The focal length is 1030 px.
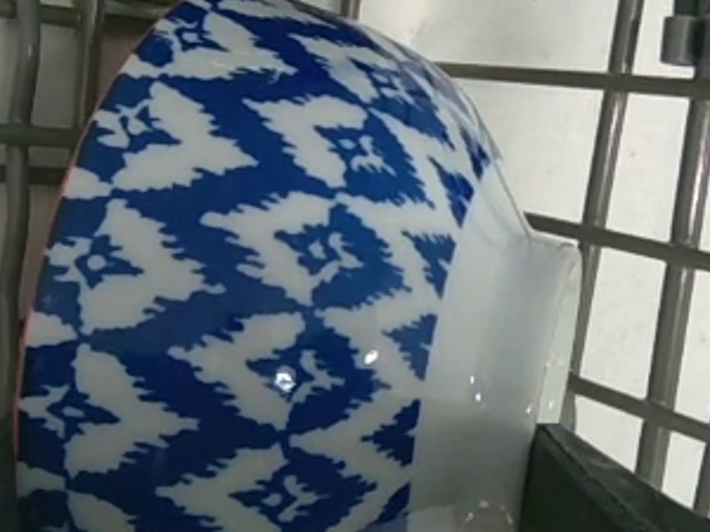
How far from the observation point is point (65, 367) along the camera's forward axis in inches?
4.28

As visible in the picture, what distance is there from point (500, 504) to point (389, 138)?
0.049 metres

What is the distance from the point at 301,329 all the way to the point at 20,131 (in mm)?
92

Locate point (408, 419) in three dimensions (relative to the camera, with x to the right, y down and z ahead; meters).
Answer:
(0.006, 0.017, 0.116)

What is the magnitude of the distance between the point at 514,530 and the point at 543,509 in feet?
0.040

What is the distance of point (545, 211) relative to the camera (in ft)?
0.909

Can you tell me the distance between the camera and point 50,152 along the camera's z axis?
18.8 cm

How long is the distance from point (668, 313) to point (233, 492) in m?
0.105

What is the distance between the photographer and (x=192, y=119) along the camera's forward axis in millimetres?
115

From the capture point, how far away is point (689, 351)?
332 millimetres

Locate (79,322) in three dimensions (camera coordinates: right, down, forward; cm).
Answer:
(-3.0, 0.6, 10.9)

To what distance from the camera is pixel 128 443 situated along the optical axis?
10.9 cm

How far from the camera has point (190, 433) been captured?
109 millimetres

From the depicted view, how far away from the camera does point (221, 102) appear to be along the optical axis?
11.7cm

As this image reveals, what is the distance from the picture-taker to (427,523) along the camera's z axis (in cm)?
12.4

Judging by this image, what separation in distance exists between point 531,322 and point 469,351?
13 millimetres

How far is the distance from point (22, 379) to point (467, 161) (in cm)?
6.0

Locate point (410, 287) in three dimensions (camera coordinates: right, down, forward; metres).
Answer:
(0.006, 0.002, 0.117)
